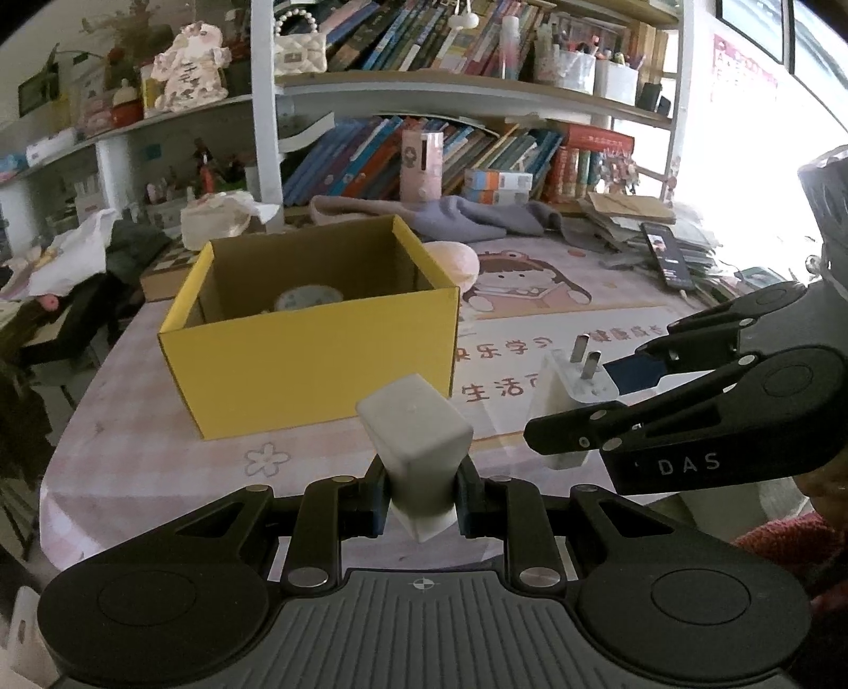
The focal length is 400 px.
I'm curious how wide the plain white block is. In cm, please. 3.0 cm.
How far away from the viewer does the open yellow cardboard box sit, in cm? 30.5 cm.
Tell me how long the plain white block is, end to end. In cm, please. 5.8 cm.
Of the phone and the charger, which one is farther from the camera? The phone.
